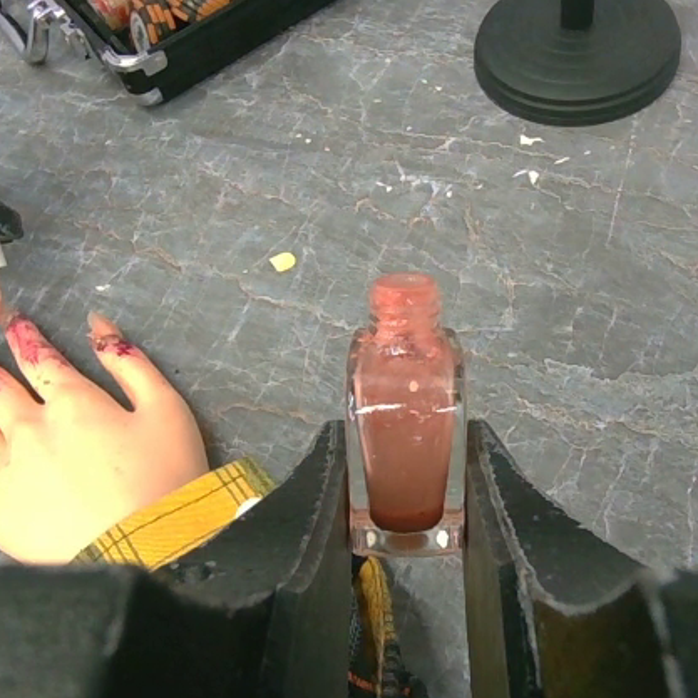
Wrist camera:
the polish bottle at [405, 436] overall length: 4.8 cm
the polish bottle at [405, 436] grip opening: 1.9 cm
camera-to-polish bottle at [405, 436] distance: 11.9 cm
